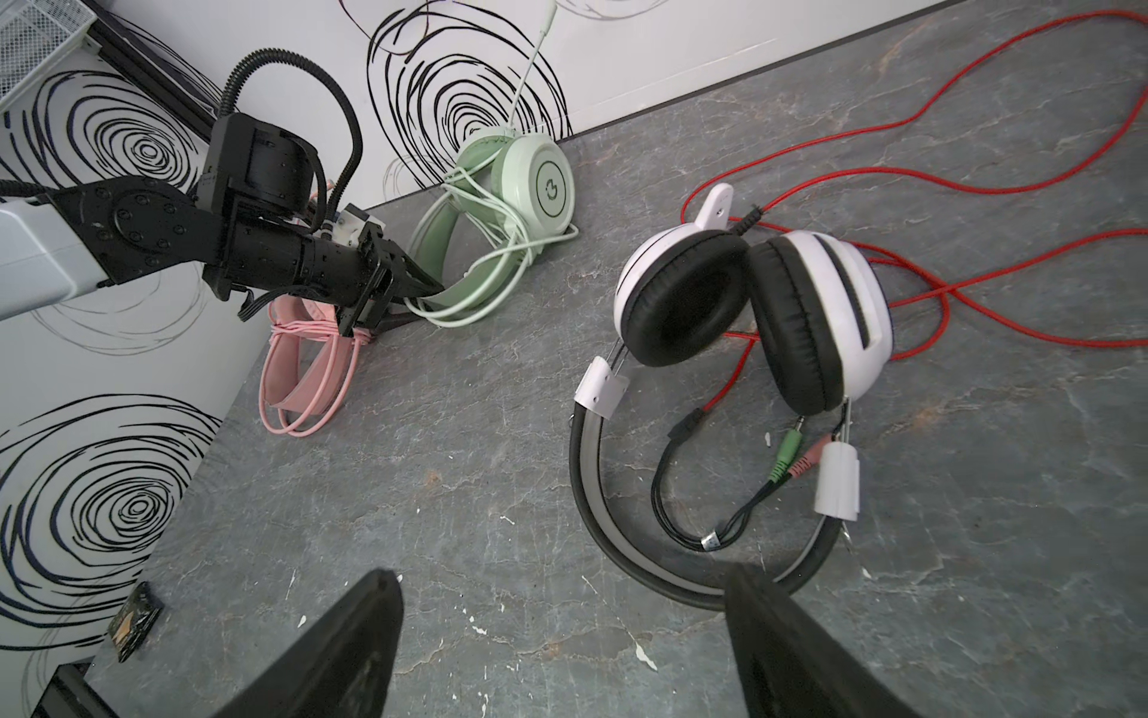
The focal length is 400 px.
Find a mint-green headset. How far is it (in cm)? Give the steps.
Location: (540, 180)
Edge pixels: (464, 144), (572, 211)
Size in the image = sqrt((572 - 464)^2 + (211 - 144)^2) = 127 px
Physical size ≈ 13.7 cm
Depth = focal length * physical size / size in the image = 400 * 13.7 / 127 = 43.1 cm
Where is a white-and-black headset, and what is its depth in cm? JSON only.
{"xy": [826, 312], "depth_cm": 19.5}
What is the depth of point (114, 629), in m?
0.485
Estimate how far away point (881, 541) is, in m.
0.220
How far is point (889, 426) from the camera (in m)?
0.242
